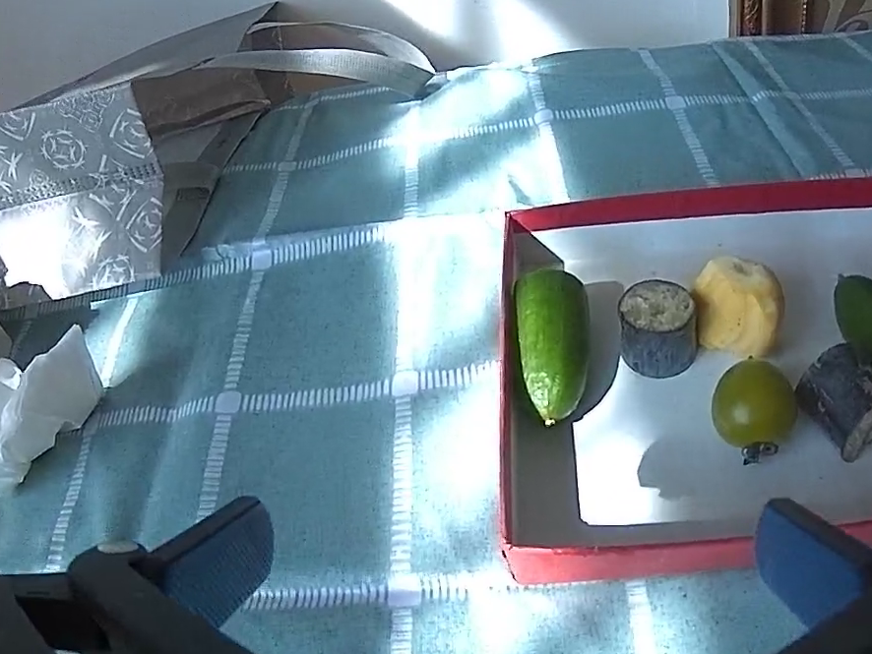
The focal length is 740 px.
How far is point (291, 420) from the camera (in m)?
0.333
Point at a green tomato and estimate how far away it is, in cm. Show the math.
Pixel: (754, 399)
Opposite edges: (722, 438), (785, 376)
Apparent span = sqrt((785 - 722)^2 + (438 - 376)^2) = 88 px
True span ≈ 3.5 cm
Distance from the camera = focal length * true span / apparent span = 740 * 3.5 / 88 = 29.4 cm
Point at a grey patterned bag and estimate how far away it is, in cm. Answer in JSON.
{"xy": [76, 191], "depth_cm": 39.5}
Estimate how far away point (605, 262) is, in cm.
37.6
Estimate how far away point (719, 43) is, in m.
0.539
